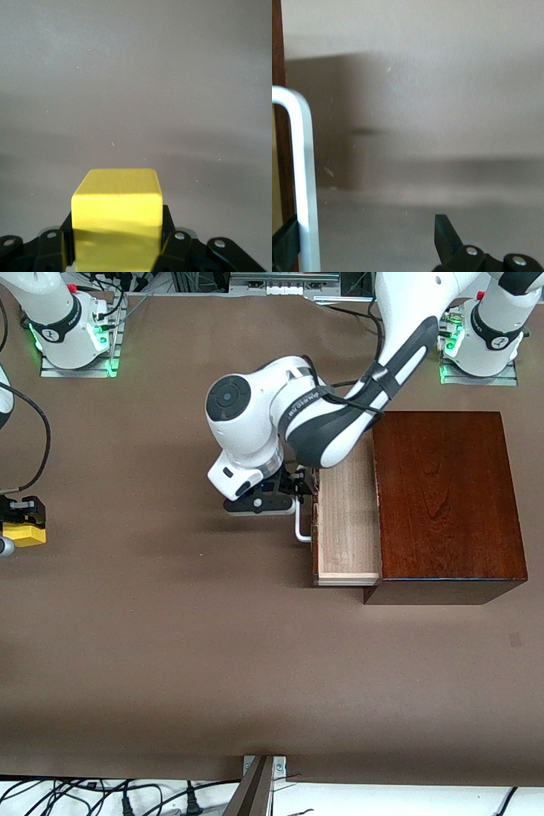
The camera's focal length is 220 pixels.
Which way is the white handle seen at (304, 181) from the fingertips, left or right, and how far? Use a full sentence.
I need to move sideways to line up with the white handle seen at (304, 181), and the move is 1.5 inches to the left.
